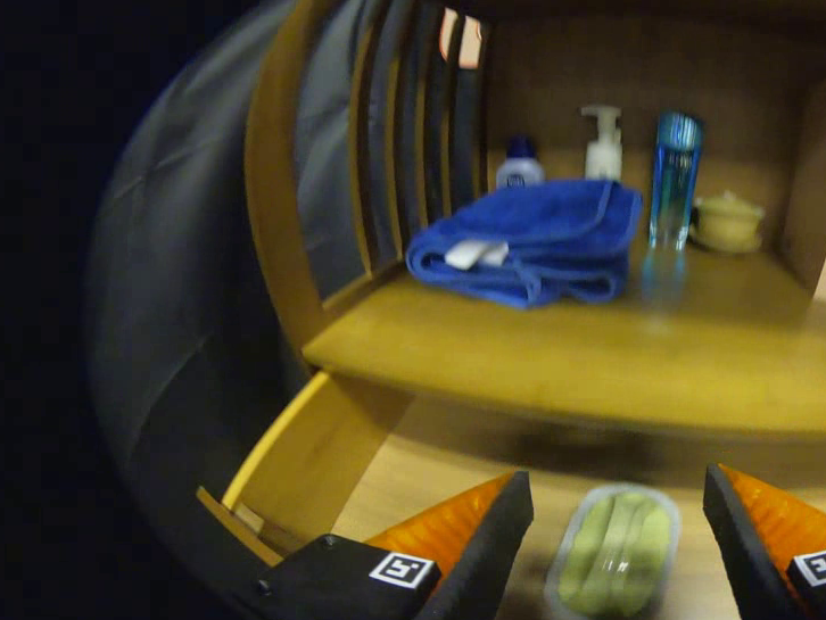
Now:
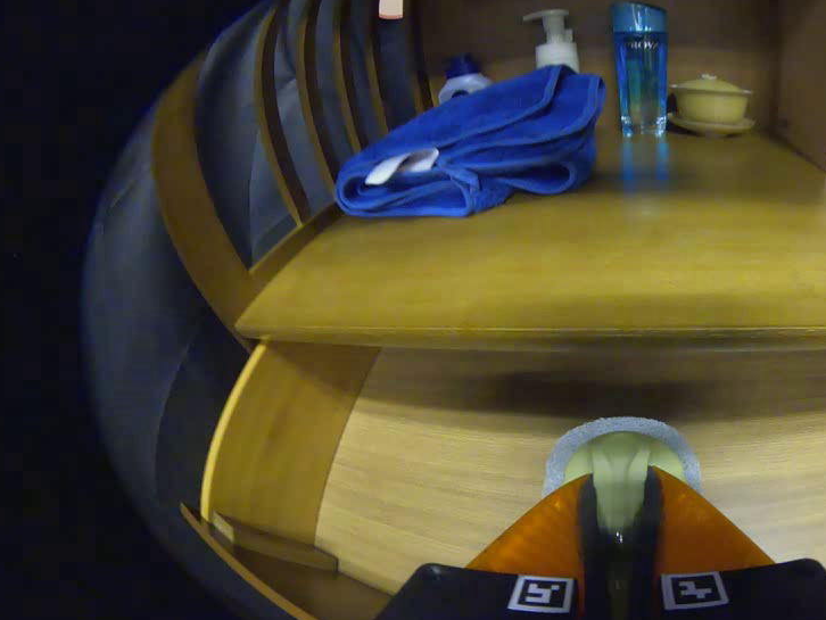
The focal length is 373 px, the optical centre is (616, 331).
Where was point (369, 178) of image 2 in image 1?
[448, 256]
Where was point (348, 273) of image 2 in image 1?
[420, 334]
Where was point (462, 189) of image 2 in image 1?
[527, 287]
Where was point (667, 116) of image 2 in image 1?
[688, 229]
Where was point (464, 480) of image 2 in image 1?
hidden
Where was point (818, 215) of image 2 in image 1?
[799, 340]
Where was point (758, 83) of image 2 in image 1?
[771, 199]
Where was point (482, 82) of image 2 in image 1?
[537, 171]
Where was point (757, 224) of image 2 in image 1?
[745, 344]
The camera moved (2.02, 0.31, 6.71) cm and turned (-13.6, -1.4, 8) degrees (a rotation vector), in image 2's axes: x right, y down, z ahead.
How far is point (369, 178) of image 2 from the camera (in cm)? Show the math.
Same point in image 1: (448, 256)
Lens distortion: too large to triangulate
Depth ~ 18.2 cm
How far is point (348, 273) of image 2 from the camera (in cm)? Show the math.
Same point in image 1: (420, 334)
Lens distortion: too large to triangulate
Depth ~ 17.9 cm
